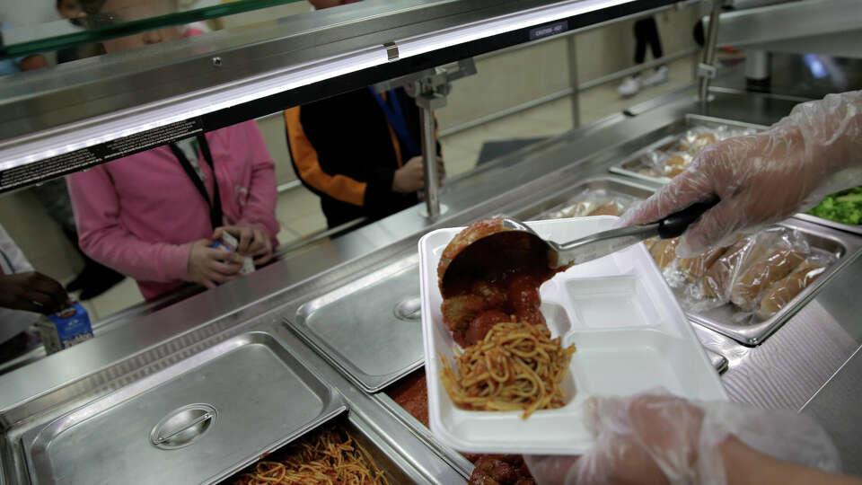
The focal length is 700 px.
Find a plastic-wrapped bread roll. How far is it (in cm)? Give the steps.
Location: (764, 275)
Endpoints: (731, 301), (796, 249)
Apparent span = √((796 - 731)² + (301 - 249)²) = 83 px
Physical span ≈ 11.3 cm
Distance from the camera = focal length · physical span / apparent span = 700 · 11.3 / 83 = 95.3 cm
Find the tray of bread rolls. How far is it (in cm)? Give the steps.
Location: (681, 146)
Endpoints: (612, 171), (765, 127)
Apparent span = √((765 - 612)² + (171 - 127)²) = 159 px
Physical span ≈ 30.1 cm
Distance from the camera = focal length · physical span / apparent span = 700 · 30.1 / 159 = 132.5 cm
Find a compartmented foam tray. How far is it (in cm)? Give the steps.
Location: (600, 332)
Endpoints: (427, 381), (683, 319)
Apparent span = √((683 - 427)² + (381 - 319)²) = 263 px
Physical span ≈ 27.3 cm
Distance from the camera = focal length · physical span / apparent span = 700 · 27.3 / 263 = 72.7 cm
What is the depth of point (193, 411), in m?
0.845
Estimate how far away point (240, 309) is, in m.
0.985
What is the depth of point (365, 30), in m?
0.750
